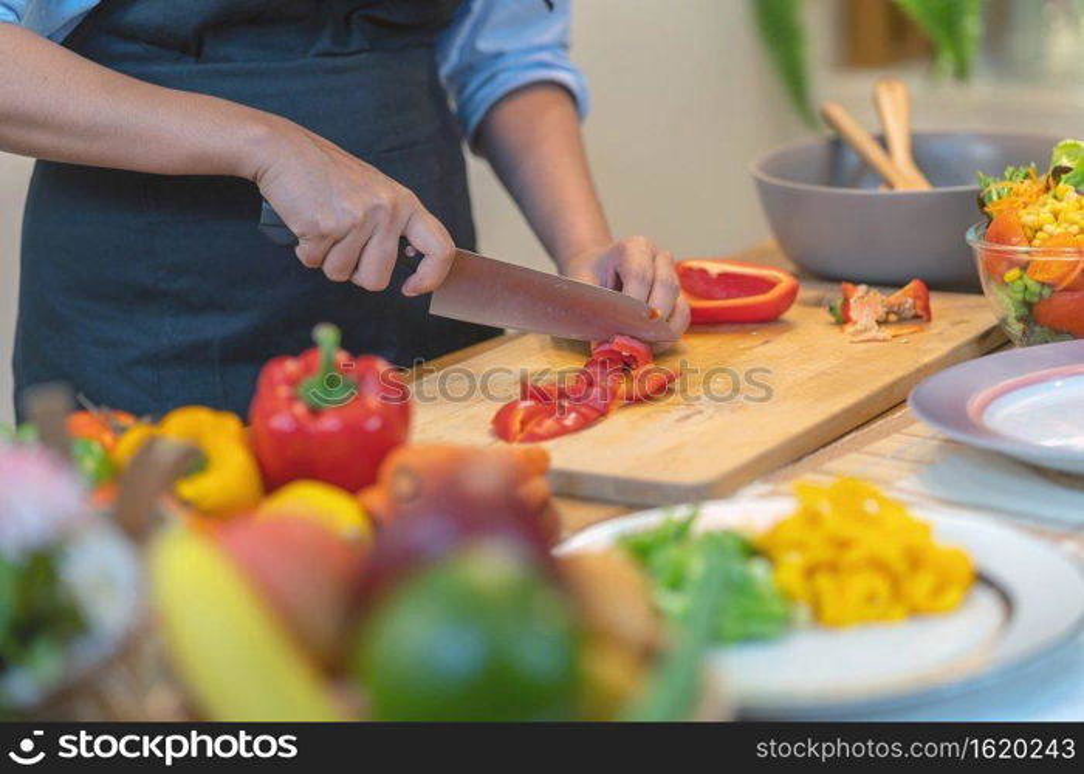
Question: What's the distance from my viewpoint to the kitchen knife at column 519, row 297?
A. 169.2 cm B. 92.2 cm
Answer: A. 169.2 cm

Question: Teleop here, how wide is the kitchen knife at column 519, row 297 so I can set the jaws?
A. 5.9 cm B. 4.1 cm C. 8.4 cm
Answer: B. 4.1 cm

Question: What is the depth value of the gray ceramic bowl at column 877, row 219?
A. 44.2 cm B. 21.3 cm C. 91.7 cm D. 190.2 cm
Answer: D. 190.2 cm

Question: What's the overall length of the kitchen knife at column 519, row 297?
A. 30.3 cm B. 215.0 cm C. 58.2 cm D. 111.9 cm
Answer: A. 30.3 cm

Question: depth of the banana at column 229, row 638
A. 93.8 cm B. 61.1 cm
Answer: A. 93.8 cm

